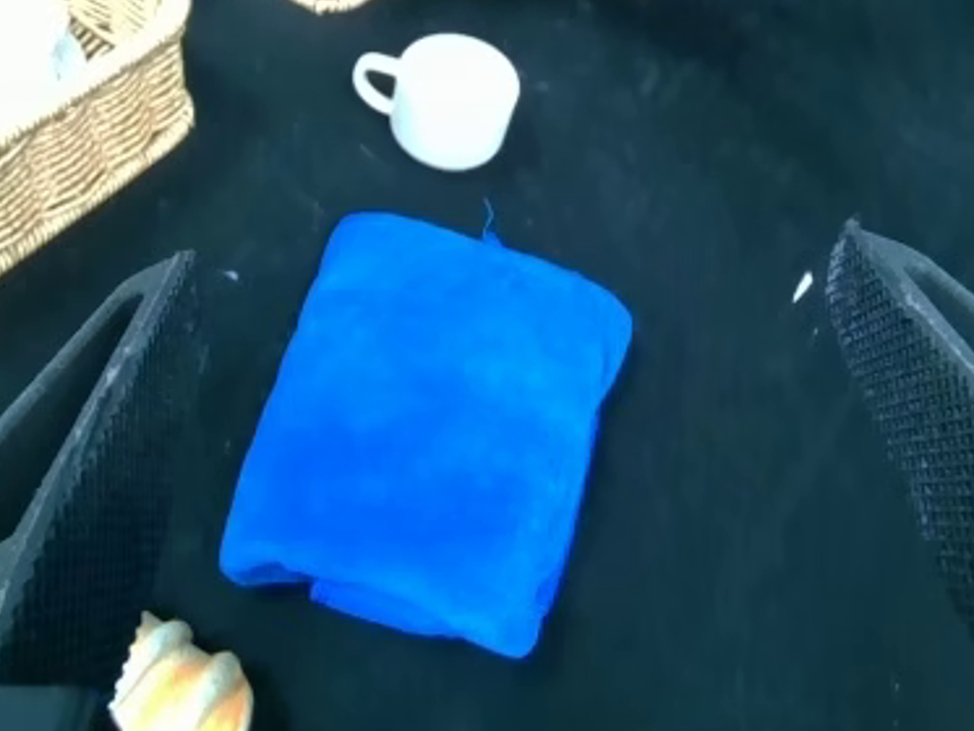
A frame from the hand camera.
width (the blue cloth) (millimetres): 115
